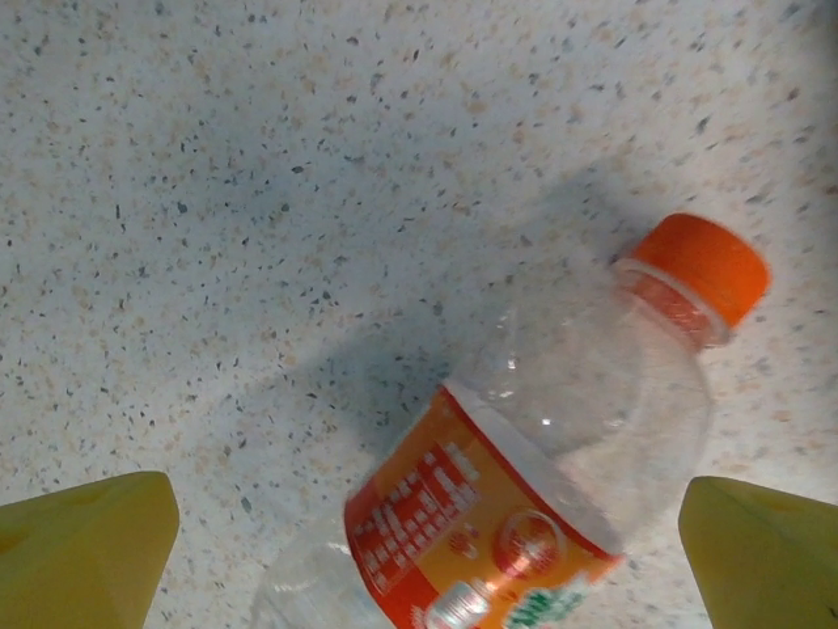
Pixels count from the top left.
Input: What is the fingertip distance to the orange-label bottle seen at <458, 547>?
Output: Approximately 18 millimetres.
